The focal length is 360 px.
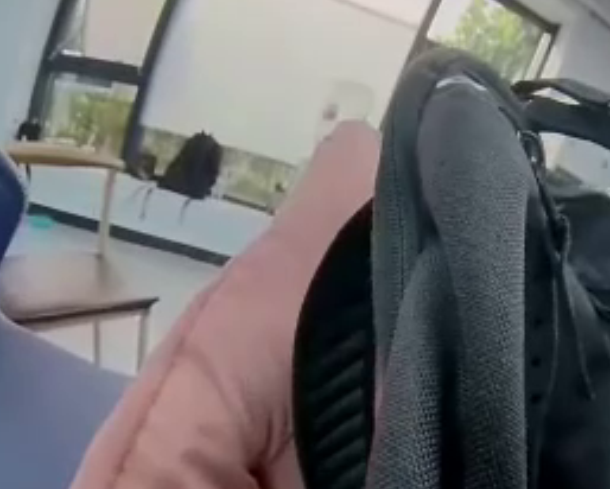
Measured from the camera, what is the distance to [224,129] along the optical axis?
2.678 m

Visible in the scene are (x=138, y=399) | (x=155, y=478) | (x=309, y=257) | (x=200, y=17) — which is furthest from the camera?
(x=200, y=17)

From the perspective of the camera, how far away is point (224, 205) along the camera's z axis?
2.502 meters

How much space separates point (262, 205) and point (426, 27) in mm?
1764

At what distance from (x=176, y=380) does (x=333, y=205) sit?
0.178 metres

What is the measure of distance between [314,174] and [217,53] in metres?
2.689

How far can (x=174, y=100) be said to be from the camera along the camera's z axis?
8.679ft

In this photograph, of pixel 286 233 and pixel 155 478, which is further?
pixel 286 233

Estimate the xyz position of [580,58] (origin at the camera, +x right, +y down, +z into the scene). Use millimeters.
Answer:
(1890, -1517, 2103)

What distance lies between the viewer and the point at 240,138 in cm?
268.8

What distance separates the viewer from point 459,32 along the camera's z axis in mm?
2434

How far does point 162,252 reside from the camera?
250.8 cm

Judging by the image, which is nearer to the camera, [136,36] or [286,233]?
[286,233]

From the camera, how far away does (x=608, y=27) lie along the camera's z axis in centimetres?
201.3

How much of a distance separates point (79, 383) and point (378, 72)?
2623 mm

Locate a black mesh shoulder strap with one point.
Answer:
(447, 437)

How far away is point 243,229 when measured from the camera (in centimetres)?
246.5

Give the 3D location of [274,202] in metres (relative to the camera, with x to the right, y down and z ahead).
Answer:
(-0.229, -0.308, 2.763)
